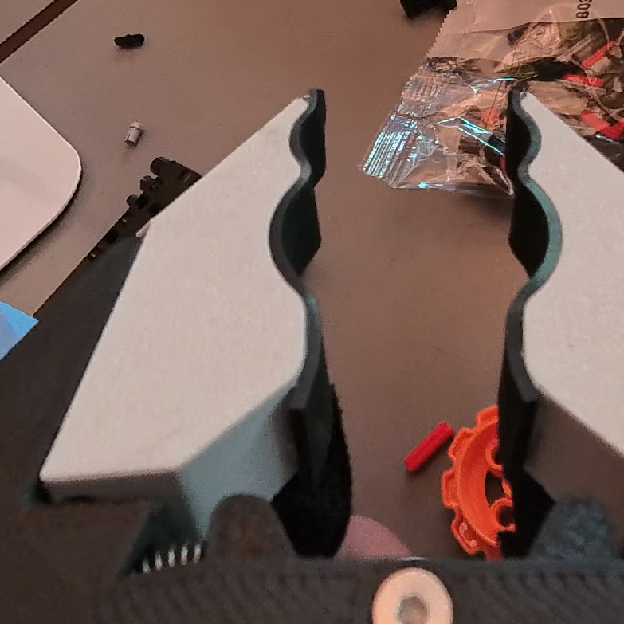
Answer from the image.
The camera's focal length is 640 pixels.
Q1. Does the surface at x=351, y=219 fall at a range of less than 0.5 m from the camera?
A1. Yep.

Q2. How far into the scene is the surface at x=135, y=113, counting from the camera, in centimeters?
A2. Around 31.6 cm.

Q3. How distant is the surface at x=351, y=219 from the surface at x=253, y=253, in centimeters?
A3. Around 14.7 cm.

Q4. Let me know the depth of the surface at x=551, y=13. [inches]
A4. Around 8.6 in.

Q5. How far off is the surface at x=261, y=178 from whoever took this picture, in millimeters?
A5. Around 105 mm.

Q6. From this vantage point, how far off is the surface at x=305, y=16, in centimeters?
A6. Around 29.4 cm.

